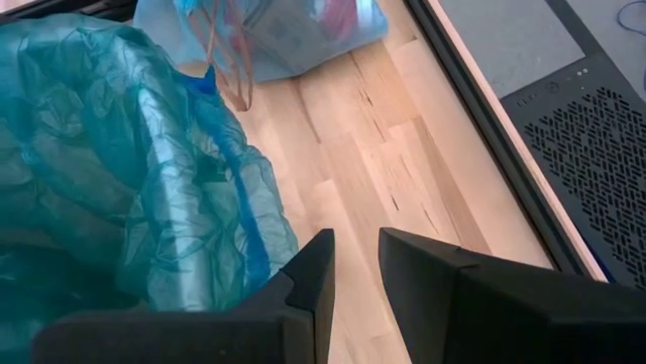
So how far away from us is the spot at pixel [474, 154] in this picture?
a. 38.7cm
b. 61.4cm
a
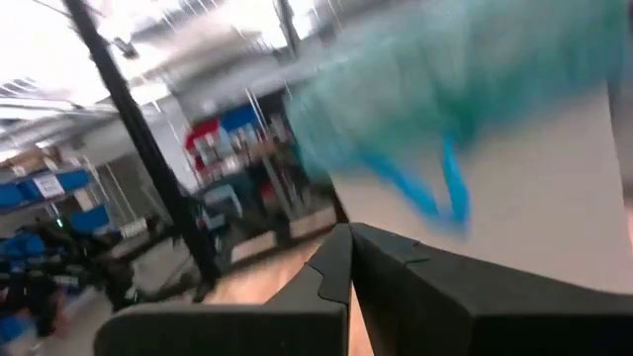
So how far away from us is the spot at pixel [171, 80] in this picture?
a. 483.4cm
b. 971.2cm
a
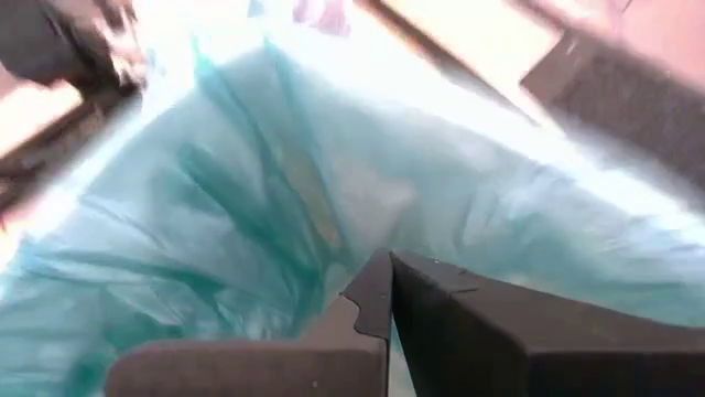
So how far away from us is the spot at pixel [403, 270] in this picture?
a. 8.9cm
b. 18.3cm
a
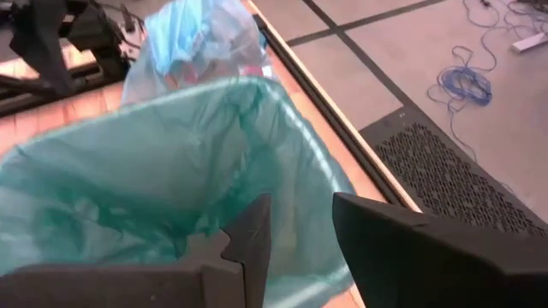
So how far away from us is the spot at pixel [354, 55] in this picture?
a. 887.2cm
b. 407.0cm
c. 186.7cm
c
